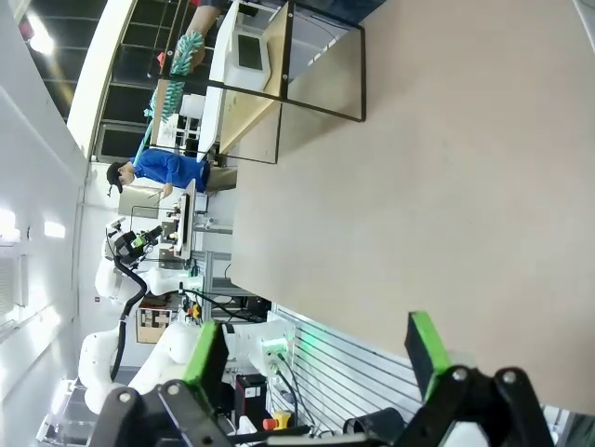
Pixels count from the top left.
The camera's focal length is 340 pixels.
In the comparison between the spot at (19, 289) and the spot at (108, 47), the closer to the camera is the spot at (19, 289).
The estimated distance from the spot at (452, 25) to the spot at (84, 88) is 5333 millimeters.
The scene depth at the spot at (507, 84) is 300 millimeters.
The estimated depth of the spot at (84, 88) from the camera is 3999 millimeters.
In this image, the depth of the spot at (339, 274) is roughly 590 millimeters.
The image puts the spot at (579, 234) at a depth of 228 millimeters.
Relative to the camera, the spot at (452, 25) sits at a depth of 365 millimeters.
The spot at (507, 84) and the spot at (339, 274) are 411 millimeters apart.
